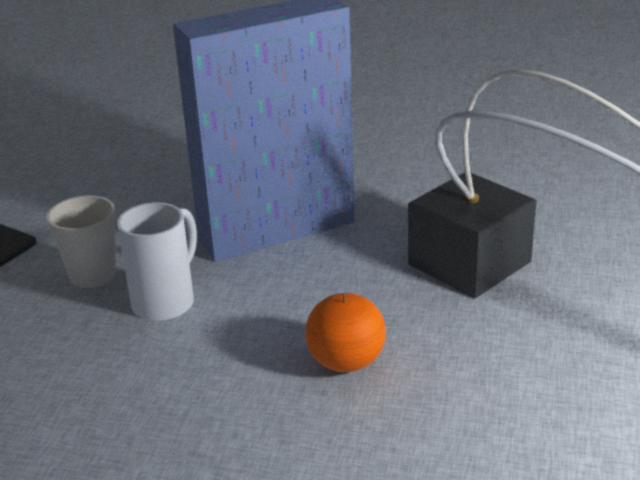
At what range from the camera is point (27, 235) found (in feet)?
4.18

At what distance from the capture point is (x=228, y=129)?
1144 millimetres

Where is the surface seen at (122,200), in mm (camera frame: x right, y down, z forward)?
(-262, -52, 1358)

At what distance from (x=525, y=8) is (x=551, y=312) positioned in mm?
966

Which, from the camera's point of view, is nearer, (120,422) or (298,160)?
(120,422)

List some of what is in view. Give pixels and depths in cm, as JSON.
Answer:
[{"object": "box", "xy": [268, 123], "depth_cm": 116.3}]

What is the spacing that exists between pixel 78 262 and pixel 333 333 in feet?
1.11

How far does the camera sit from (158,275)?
1.10 metres

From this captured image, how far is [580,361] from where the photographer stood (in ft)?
3.41

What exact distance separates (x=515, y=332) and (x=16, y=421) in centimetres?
51.6

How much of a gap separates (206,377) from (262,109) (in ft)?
1.02

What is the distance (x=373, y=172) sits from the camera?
4.581 feet

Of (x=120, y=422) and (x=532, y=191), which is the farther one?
(x=532, y=191)

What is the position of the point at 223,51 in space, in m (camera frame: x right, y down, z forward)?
(-0.103, -0.202, 1.096)

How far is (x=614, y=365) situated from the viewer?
1031mm

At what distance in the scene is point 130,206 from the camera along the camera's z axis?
4.408 ft

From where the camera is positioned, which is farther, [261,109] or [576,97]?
[576,97]

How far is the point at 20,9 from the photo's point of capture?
79.84 inches
